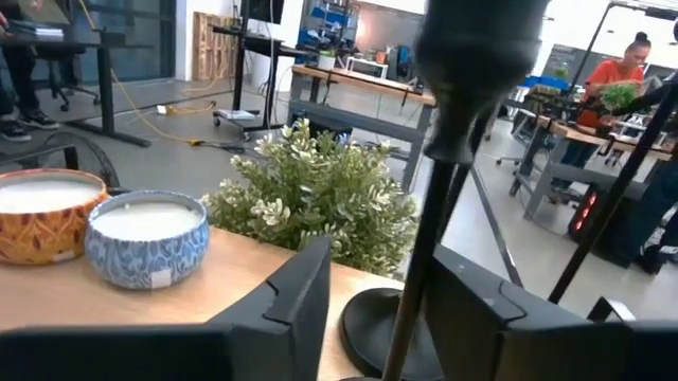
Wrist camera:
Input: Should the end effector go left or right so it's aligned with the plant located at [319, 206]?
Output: left
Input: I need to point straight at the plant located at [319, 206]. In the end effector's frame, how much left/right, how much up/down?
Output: 3.1 centimetres to the left, 4.6 centimetres down
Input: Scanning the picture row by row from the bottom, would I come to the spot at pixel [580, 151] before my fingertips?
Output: no
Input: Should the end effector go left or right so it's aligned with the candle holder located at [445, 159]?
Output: right
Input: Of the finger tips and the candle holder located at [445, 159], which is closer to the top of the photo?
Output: the candle holder located at [445, 159]
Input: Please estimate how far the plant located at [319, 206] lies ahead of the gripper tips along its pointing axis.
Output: approx. 14.2 centimetres
